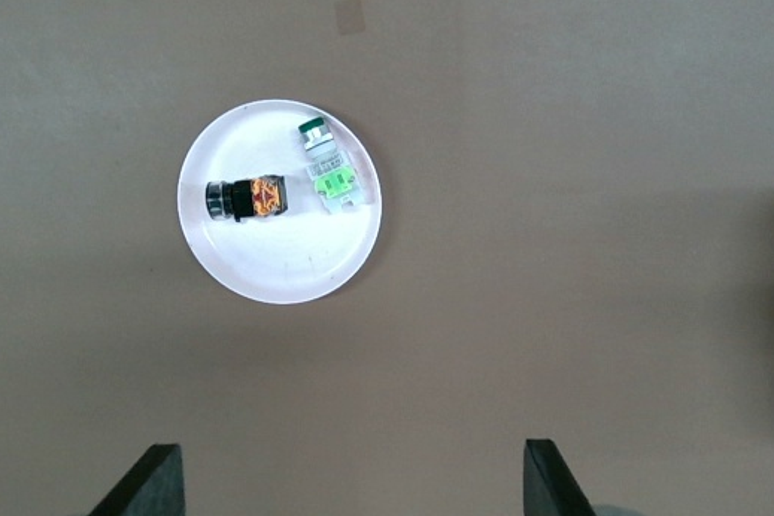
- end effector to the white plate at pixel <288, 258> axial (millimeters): 383
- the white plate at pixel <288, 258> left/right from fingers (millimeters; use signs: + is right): -90
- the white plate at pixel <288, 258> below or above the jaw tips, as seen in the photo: above
